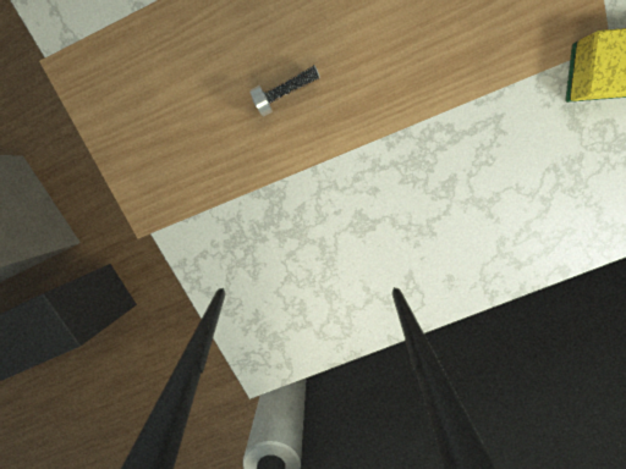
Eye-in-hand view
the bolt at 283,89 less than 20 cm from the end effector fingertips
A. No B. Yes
A
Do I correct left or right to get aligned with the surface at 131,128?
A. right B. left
B
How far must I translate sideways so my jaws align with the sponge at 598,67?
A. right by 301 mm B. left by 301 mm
A
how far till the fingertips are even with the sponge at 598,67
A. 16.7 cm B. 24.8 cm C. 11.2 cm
B
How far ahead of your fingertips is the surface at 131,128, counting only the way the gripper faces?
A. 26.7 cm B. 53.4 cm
A
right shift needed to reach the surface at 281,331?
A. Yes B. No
B
